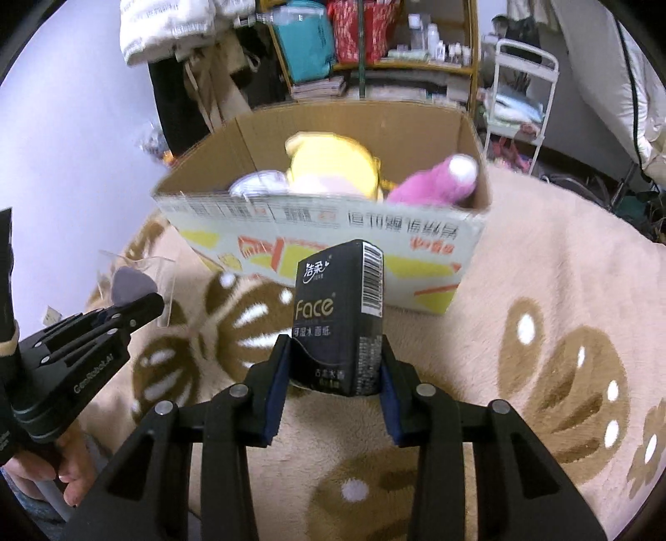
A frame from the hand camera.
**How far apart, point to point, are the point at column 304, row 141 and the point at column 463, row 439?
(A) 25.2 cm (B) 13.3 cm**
A

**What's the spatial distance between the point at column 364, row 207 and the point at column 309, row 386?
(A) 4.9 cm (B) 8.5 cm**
B

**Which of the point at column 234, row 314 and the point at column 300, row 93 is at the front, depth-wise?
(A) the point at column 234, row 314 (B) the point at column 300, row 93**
A

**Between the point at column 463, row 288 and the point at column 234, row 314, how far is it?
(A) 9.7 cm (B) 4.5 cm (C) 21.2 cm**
C

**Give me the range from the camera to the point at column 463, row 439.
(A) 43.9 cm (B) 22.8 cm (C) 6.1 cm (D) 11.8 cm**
C

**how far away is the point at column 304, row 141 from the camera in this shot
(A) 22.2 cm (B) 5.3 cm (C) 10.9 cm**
A

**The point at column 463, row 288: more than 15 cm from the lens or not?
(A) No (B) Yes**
B

